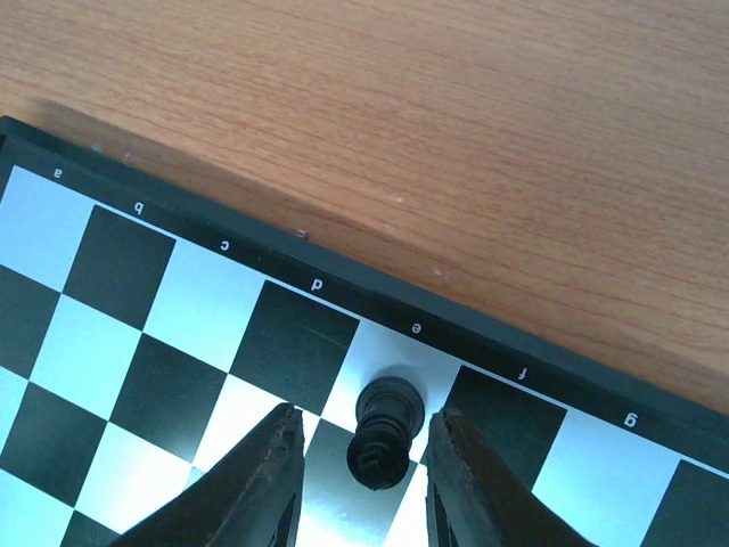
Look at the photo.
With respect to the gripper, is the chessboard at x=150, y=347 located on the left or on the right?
Left, as far as I can tell.

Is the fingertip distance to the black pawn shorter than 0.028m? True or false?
True.

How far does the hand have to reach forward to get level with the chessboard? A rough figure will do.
Approximately 0.04m.

